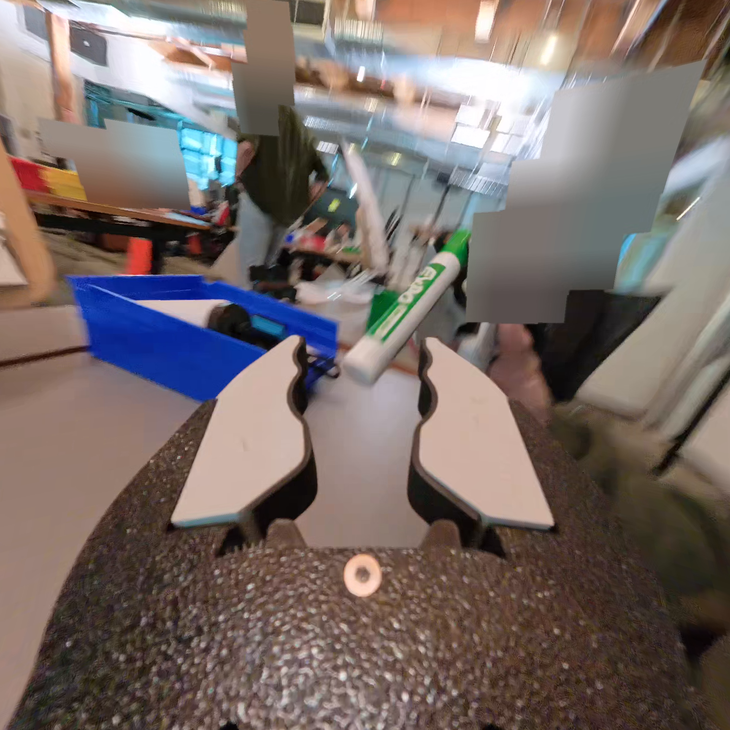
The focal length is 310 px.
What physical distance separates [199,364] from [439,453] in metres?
0.35

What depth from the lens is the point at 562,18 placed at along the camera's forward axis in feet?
9.41

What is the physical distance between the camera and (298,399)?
3.78 inches

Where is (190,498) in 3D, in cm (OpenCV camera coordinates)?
(-3.7, 2.8, 6.4)

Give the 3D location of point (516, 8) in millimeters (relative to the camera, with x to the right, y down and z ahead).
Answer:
(1456, -3430, 2951)

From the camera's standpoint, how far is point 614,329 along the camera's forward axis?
1.01 metres

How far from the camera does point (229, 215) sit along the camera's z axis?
3.40m

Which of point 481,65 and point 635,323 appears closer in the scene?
point 635,323

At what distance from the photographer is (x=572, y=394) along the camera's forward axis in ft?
3.40

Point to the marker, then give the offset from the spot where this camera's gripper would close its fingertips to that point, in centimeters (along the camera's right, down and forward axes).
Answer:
[399,312], offset (1.7, -1.5, 0.4)

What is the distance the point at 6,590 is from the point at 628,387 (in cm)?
444.2

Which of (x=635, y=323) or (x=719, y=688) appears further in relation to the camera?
(x=635, y=323)

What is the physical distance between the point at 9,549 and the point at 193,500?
0.795 ft

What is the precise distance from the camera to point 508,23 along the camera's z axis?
3.01 m

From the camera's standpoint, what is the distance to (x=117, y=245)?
3.97 m

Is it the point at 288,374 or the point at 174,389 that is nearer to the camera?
the point at 288,374

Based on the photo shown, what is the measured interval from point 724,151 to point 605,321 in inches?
139.44

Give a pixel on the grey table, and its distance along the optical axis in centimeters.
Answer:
[79,434], 28.7 centimeters

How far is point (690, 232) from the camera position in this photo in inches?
113.11
